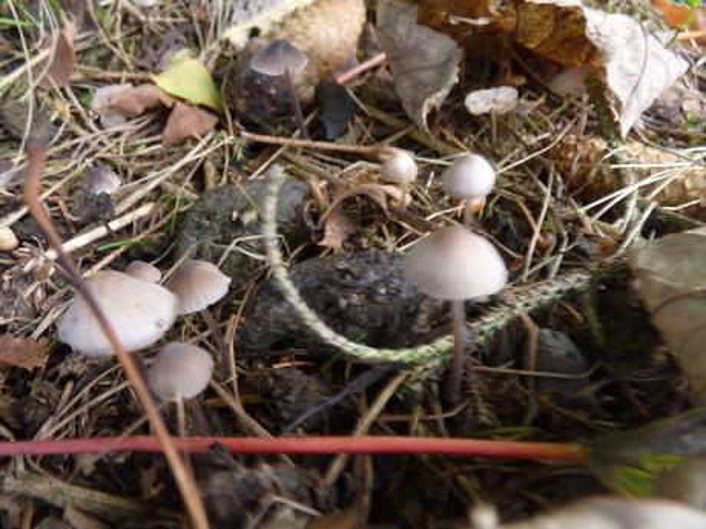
**width of the twig located at x=313, y=144 (centimetres)?**
about 0.2 cm

**How wide is the mushroom located at x=456, y=281 from the gripper's point of view (centimetres)?**
about 2.0 cm

**Size comparison between the twig located at x=313, y=144 and the mushroom cap located at x=122, y=312, please. Which is bigger?**
the twig

**Could you estimate how far the fallen leaf located at x=631, y=65 is from the camera (centimetres)?**
about 27.7 cm

